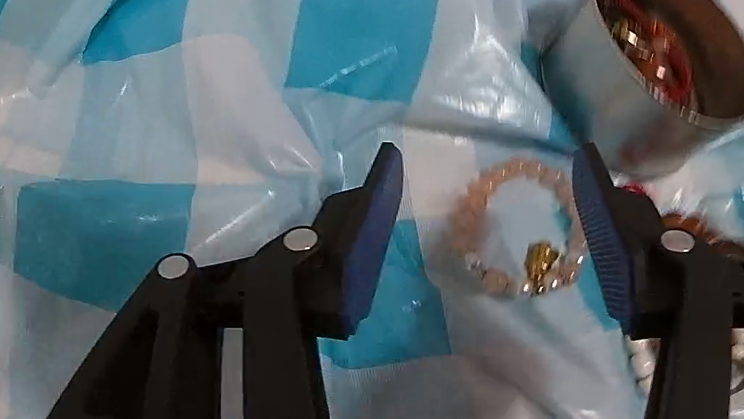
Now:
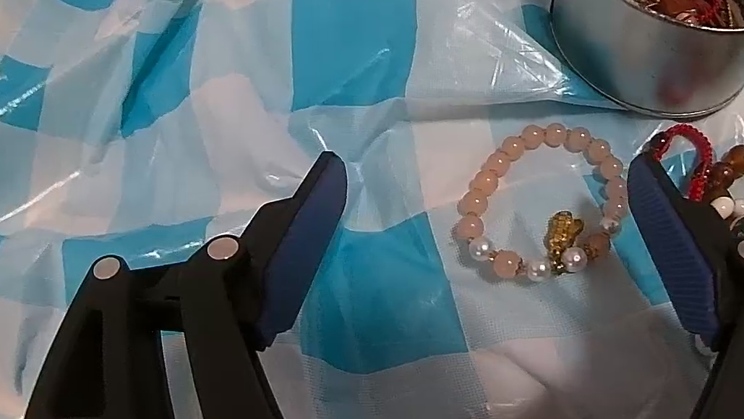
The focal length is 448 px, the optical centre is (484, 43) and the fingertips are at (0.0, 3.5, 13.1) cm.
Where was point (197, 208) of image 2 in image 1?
[170, 170]
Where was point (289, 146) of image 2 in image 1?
[292, 130]
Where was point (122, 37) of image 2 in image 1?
out of view
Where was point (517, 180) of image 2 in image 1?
[500, 205]
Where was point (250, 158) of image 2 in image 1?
[248, 134]
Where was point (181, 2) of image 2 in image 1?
out of view
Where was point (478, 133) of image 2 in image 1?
[462, 151]
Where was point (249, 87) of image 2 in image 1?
[252, 54]
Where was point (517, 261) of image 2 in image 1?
[505, 280]
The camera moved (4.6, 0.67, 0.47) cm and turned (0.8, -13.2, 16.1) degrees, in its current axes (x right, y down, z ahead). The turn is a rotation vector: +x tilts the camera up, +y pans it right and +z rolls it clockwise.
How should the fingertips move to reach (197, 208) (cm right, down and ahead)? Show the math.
Same point in image 1: (170, 170)
Lens distortion: too large to triangulate
Estimated depth ≈ 13.2 cm
Right of the camera ≈ -10.6 cm
Down from the camera ≈ 6.1 cm
Offset = (right, down, depth) - fingertips = (-10.6, 6.1, 13.2) - (0.0, 3.5, 13.1) = (-10.6, 2.6, 0.1) cm
Between the fingers? no
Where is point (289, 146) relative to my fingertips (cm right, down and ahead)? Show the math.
Same point in image 1: (292, 130)
Lens distortion: large, but it mostly cancels out here
Without the rotation = (292, 130) rotated by (-0.8, 13.2, -16.1) degrees = (433, 164)
Parallax in x = 433 - 289 = 144 px
Pixels from centre = 433 - 484 = -51 px
Depth = (focal length × move right - pixels from centre × move ahead) / parallax = (448 × 4.6 - (-51) × 0.47) / 144 = (2060.8 - (-23.97)) / 144 = 2084.77 / 144 = 14.5 cm
Right of the camera ≈ -6.9 cm
Down from the camera ≈ 3.6 cm
Offset = (right, down, depth) - fingertips = (-6.9, 3.6, 14.5) - (0.0, 3.5, 13.1) = (-6.9, 0.1, 1.4) cm
Between the fingers? no
